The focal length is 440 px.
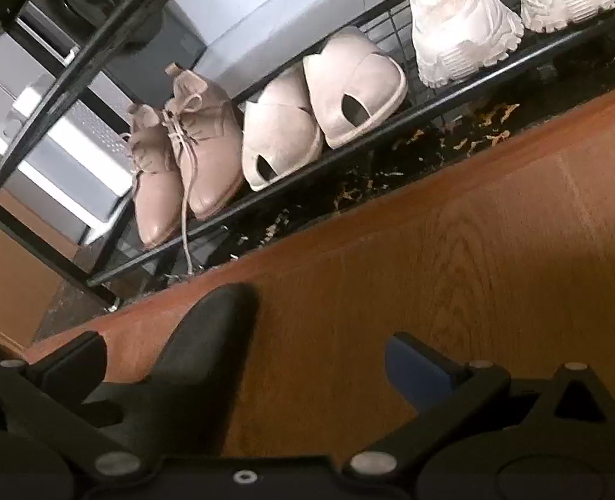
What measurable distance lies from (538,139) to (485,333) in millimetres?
153

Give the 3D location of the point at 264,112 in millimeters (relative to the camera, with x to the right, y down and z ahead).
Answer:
(-41, -135, 416)

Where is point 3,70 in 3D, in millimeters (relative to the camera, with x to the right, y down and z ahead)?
(-795, -481, 885)

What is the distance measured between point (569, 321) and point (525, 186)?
10.6cm

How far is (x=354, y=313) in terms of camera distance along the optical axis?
309 millimetres

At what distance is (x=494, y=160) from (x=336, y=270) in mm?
151

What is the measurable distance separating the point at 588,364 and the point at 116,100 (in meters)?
1.07

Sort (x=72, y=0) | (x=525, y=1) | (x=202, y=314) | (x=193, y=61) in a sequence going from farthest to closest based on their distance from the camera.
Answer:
1. (x=193, y=61)
2. (x=72, y=0)
3. (x=202, y=314)
4. (x=525, y=1)

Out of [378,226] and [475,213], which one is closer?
[475,213]

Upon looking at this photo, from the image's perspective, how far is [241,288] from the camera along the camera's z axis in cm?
39.5

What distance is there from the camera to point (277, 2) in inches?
52.29

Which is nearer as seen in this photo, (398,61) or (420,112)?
(420,112)

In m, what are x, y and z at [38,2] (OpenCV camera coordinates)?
(-0.795, -0.760, 0.988)

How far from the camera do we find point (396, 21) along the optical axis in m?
0.48

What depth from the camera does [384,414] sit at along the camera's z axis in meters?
0.24

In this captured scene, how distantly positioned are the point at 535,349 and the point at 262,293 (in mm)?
246

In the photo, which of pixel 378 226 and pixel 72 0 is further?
pixel 72 0

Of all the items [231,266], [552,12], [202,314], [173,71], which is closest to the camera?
[552,12]

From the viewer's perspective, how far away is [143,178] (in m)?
0.49

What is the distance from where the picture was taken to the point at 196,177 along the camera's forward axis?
1.480ft

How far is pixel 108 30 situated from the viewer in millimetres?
279

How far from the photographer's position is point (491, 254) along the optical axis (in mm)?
262

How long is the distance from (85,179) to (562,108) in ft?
2.97
